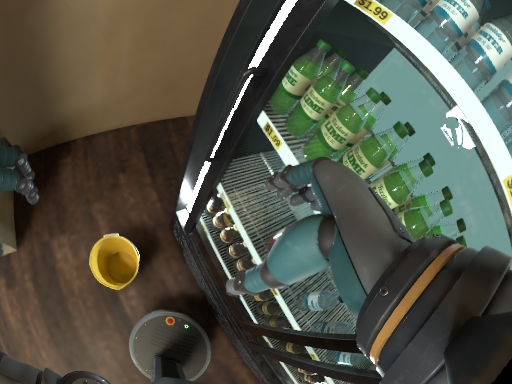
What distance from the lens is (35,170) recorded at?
981mm

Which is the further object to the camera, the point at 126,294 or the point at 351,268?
the point at 126,294

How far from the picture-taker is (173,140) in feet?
5.49

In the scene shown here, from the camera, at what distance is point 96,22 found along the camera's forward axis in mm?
652

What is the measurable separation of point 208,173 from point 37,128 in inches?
61.70

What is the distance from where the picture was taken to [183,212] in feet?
3.57

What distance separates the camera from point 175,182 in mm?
1511

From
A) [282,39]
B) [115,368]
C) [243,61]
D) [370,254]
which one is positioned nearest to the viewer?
[370,254]

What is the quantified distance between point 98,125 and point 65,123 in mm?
297

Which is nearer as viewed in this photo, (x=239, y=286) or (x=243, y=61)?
(x=239, y=286)

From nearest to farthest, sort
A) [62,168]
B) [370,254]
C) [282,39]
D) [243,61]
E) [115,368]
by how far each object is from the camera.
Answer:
[370,254], [282,39], [243,61], [115,368], [62,168]

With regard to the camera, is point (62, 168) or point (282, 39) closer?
point (282, 39)

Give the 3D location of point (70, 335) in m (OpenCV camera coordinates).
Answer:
(-1.120, 0.867, 0.697)

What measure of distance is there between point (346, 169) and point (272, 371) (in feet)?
3.88

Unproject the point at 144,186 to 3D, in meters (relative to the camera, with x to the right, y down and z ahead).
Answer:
(-0.811, -0.040, 1.385)

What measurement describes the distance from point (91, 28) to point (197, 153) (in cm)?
107.6

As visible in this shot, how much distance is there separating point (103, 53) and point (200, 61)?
73.9 centimetres

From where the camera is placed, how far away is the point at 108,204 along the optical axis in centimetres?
120.3

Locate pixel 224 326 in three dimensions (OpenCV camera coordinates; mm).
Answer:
(-185, 789, 1053)

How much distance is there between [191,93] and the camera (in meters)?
1.63

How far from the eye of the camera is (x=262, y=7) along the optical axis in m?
0.30

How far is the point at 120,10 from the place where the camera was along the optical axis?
682 millimetres

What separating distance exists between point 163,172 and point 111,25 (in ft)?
3.68
